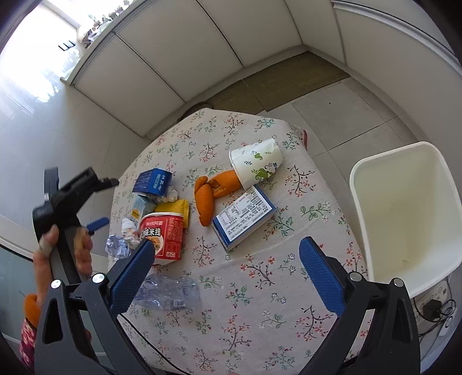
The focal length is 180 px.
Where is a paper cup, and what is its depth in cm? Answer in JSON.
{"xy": [254, 161], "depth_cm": 27.6}
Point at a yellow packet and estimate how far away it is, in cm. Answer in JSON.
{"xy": [180, 206], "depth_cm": 35.2}
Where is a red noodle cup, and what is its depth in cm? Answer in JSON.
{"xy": [162, 228], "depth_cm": 30.3}
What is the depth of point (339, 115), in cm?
53.8
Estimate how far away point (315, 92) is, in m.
0.63
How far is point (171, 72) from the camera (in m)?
0.76
